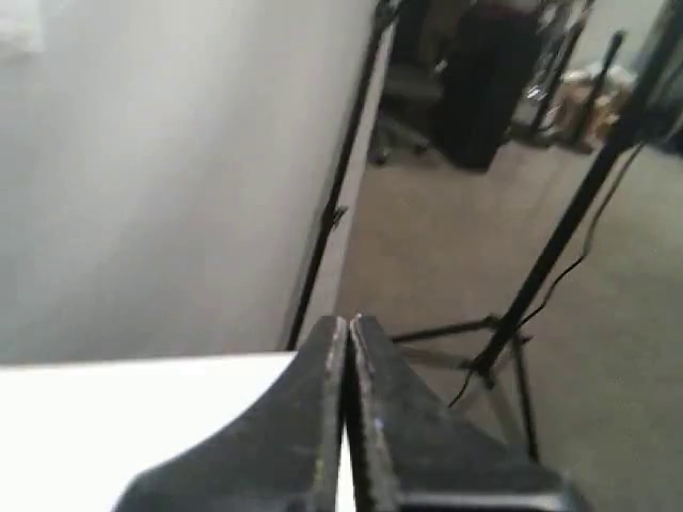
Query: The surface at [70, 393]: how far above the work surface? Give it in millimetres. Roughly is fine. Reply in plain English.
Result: It's 0 mm up.
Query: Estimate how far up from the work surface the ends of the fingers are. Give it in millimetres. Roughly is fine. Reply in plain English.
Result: The drop is 373 mm.
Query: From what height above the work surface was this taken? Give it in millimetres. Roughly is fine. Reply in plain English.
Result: It's 462 mm up.
